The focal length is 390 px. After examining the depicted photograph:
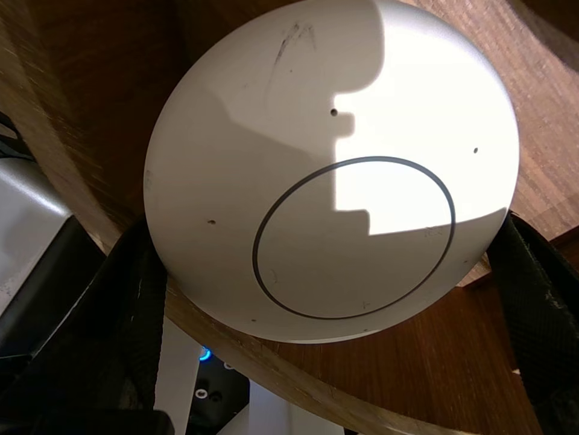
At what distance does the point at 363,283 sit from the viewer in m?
0.091

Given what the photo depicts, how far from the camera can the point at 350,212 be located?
0.262 feet

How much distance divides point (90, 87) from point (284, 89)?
0.086m

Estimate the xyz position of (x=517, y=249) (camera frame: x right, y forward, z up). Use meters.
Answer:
(0.052, 0.089, -0.007)

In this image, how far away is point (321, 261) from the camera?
86mm

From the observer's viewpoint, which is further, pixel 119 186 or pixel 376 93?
pixel 119 186

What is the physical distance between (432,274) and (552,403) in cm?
3.4

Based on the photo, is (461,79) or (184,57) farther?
(184,57)

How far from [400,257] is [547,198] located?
19.0cm

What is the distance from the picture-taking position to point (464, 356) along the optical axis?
0.215 meters

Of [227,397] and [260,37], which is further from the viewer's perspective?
[227,397]

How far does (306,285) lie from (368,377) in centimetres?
11.8

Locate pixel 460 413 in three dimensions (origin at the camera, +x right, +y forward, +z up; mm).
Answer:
(81, 184, -93)

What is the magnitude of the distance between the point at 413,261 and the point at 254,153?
0.044 m

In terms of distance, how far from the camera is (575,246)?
0.234 metres

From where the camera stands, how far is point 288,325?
3.81 inches

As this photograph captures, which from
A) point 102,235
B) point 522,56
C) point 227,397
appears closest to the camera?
point 102,235

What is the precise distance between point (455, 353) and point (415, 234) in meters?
0.163

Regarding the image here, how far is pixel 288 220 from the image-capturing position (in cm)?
7.9

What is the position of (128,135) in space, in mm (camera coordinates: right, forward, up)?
(-59, 140, 30)

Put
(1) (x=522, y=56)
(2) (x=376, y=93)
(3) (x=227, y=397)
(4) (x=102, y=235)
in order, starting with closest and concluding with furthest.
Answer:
(2) (x=376, y=93) → (4) (x=102, y=235) → (1) (x=522, y=56) → (3) (x=227, y=397)

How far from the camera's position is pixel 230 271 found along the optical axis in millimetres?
86

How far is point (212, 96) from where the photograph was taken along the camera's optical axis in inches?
2.85
